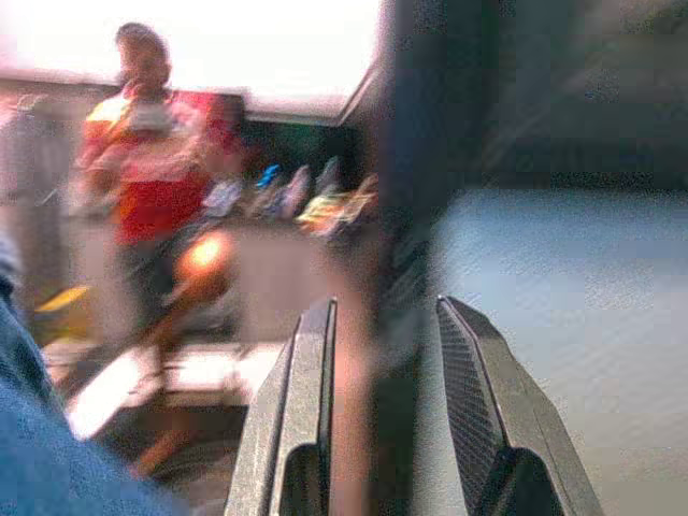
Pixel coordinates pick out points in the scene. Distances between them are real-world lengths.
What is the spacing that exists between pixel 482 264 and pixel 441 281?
2.7 cm

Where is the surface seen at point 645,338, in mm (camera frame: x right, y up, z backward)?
(196, -57, -288)

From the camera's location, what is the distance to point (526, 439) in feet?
0.222

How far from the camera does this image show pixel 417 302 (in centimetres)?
25.4

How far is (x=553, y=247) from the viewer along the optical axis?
267mm

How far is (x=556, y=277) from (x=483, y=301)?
0.167 ft

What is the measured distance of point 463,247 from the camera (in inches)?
10.07

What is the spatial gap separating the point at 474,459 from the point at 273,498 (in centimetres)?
3.8

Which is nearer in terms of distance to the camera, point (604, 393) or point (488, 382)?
point (488, 382)

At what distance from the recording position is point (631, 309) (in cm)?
28.4

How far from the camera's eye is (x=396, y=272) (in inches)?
9.83

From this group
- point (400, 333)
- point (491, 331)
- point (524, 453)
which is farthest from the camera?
point (400, 333)

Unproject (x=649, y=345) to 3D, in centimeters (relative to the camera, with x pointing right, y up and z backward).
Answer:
(19.9, -6.2, -28.9)

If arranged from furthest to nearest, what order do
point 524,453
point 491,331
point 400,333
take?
point 400,333
point 491,331
point 524,453

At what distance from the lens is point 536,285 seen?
26.8cm

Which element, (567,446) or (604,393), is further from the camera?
(604,393)

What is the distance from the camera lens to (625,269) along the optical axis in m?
0.279

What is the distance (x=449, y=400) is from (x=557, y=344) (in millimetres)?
208

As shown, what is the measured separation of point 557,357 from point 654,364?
0.073 m

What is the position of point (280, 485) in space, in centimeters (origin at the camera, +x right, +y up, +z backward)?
(-1.0, -3.3, -6.2)

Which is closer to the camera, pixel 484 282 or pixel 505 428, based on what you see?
pixel 505 428

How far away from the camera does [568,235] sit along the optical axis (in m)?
0.268
